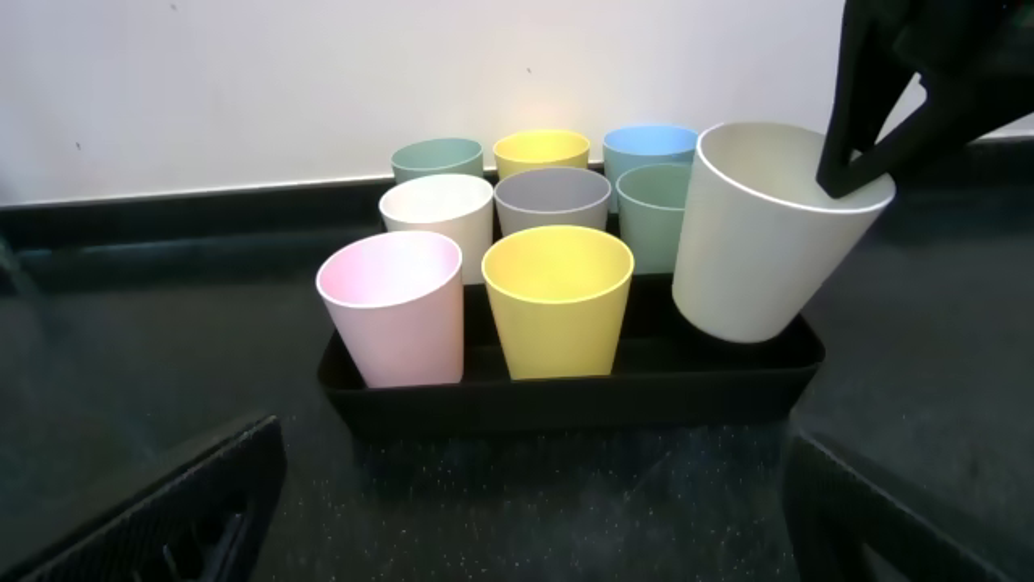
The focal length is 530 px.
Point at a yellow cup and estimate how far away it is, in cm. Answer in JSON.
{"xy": [554, 267], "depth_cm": 30.5}
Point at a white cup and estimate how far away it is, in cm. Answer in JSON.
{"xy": [769, 233], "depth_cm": 20.6}
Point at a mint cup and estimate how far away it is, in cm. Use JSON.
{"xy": [651, 185], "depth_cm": 37.7}
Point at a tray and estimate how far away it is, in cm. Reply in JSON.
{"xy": [690, 379], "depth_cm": 25.7}
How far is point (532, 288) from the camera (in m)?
0.309
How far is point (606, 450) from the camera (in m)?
0.275
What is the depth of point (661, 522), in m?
0.237
